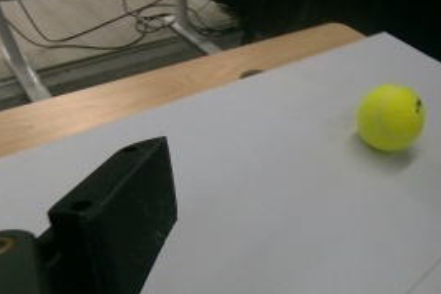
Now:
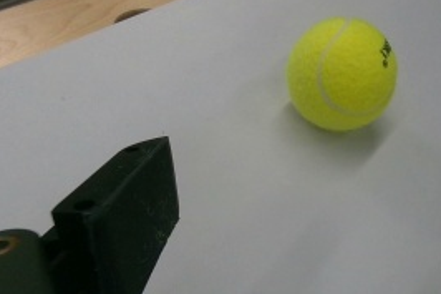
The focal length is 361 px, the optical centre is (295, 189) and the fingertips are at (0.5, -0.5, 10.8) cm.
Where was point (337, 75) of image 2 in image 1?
[389, 115]
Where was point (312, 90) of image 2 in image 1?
[372, 122]
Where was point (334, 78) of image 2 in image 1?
[387, 116]
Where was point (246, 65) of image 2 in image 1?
[327, 108]
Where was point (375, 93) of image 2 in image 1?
[411, 127]
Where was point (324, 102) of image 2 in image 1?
[379, 130]
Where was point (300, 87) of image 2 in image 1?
[365, 120]
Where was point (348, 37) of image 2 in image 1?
[397, 94]
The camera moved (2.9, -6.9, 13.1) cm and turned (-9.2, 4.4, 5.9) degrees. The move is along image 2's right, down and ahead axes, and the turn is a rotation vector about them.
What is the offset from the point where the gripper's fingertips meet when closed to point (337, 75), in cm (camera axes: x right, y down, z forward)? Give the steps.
Match in image 1: (389, 115)
Lens distortion: small
With the camera's turn undone = (389, 115) rotated by (9.2, -4.4, -5.9) degrees = (352, 45)
Parallax in y = 45 - 75 = -30 px
Pixels from centre = 45 - 189 = -144 px
Depth = (focal length * move down - pixels from centre * move ahead) / parallax = (361 * (-6.9) - (-144) * 13.1) / (-30) = (-2490.9 - (-1886.4)) / (-30) = -604.5 / (-30) = 20.1 cm
Right of the camera = (x - centre x) * depth / focal length = (337 - 295) * 20.1 / 361 = 2.3 cm
Down from the camera = (y - centre y) * depth / focal length = (75 - 189) * 20.1 / 361 = -6.3 cm
Offset = (right, down, depth) - fingertips = (2.3, -6.3, 20.1) - (0.5, -0.5, 10.8) = (1.8, -5.8, 9.3) cm
If I closed now, would that point be between the fingertips? no
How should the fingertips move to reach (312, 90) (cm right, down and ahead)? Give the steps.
Match in image 1: (372, 122)
Lens distortion: small
With the camera's turn undone = (372, 122) rotated by (9.2, -4.4, -5.9) degrees = (336, 54)
Parallax in y = 54 - 90 = -36 px
Pixels from centre = 54 - 189 = -135 px
Depth = (focal length * move down - pixels from centre * move ahead) / parallax = (361 * (-6.9) - (-135) * 13.1) / (-36) = (-2490.9 - (-1768.5)) / (-36) = -722.4 / (-36) = 20.1 cm
Right of the camera = (x - centre x) * depth / focal length = (312 - 295) * 20.1 / 361 = 0.9 cm
Down from the camera = (y - centre y) * depth / focal length = (90 - 189) * 20.1 / 361 = -5.5 cm
Offset = (right, down, depth) - fingertips = (0.9, -5.5, 20.1) - (0.5, -0.5, 10.8) = (0.4, -5.0, 9.3) cm
If I closed now, would that point be between the fingertips? no
